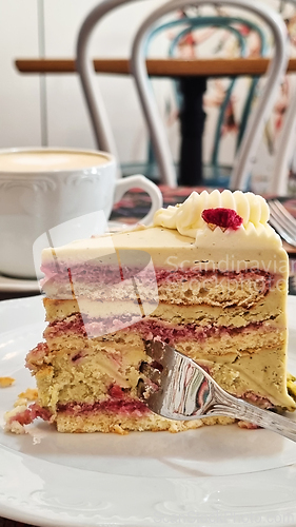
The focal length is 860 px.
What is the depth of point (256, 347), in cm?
42.6
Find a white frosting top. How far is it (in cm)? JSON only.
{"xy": [217, 236], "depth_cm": 41.1}
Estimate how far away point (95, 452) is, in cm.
39.0
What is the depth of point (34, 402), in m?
0.42
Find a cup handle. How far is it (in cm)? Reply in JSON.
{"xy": [143, 186], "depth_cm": 55.0}
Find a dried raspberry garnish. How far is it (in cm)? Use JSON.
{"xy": [222, 218], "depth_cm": 41.3}
